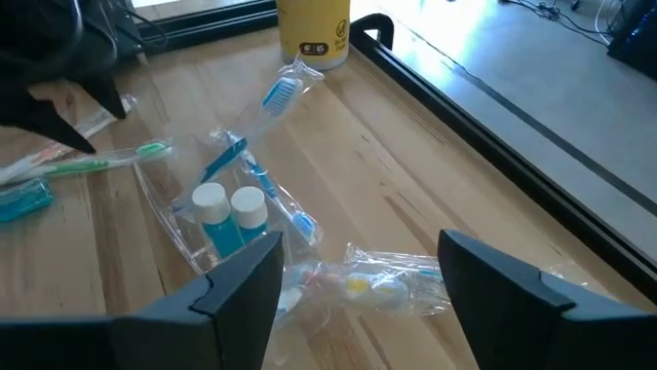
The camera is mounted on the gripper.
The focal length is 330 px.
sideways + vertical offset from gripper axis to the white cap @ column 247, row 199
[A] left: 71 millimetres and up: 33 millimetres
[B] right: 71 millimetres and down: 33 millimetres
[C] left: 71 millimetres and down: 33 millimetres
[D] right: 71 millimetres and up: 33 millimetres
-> [C]
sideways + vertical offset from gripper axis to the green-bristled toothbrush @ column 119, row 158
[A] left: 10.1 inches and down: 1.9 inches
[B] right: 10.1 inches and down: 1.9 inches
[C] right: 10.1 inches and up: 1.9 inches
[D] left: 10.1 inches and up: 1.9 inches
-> [A]
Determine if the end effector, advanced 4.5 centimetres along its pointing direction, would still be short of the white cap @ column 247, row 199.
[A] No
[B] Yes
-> [B]
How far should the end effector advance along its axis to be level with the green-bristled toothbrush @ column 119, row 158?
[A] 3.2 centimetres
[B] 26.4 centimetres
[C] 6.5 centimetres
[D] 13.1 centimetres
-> [B]
